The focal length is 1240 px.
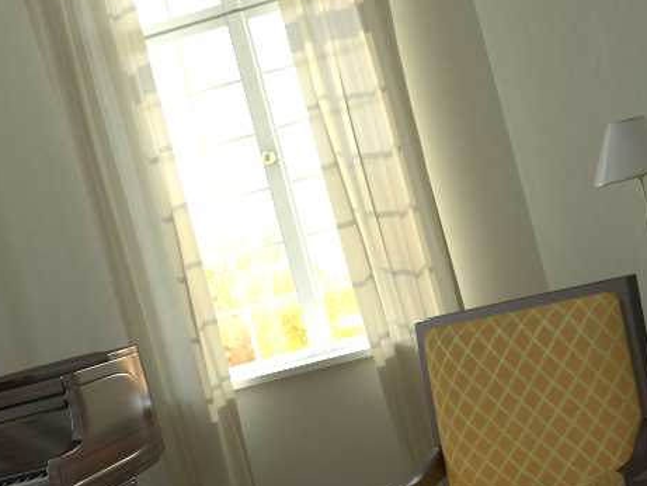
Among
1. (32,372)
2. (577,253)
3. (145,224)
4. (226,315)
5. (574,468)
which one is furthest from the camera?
(226,315)

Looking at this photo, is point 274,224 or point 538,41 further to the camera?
point 274,224

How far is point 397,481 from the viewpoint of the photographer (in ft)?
20.1

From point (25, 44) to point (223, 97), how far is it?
102 centimetres

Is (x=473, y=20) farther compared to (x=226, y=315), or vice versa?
(x=226, y=315)

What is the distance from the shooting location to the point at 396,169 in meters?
5.89

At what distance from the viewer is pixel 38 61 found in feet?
21.4

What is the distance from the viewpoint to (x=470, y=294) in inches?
236

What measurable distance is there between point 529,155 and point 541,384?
303 cm

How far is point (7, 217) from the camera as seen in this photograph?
6.60 metres

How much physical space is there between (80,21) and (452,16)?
1832 mm

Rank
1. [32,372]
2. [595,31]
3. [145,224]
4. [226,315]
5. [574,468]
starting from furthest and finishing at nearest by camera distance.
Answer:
1. [226,315]
2. [145,224]
3. [595,31]
4. [32,372]
5. [574,468]

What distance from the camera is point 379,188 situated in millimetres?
5914

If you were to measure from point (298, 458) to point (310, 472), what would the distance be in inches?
3.7

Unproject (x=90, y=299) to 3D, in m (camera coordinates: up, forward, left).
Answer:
(-0.29, 6.50, 1.17)

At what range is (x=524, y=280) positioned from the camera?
5.94 meters

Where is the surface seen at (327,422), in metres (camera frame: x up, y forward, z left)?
(-0.88, 6.21, -0.03)

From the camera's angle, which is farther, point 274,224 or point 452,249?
point 274,224

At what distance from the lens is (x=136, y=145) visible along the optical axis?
6202 mm

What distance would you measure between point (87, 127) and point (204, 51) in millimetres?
766

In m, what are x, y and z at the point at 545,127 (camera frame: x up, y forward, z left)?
(0.54, 5.69, -1.02)

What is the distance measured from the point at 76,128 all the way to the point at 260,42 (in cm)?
104

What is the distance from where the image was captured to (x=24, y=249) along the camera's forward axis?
21.6ft
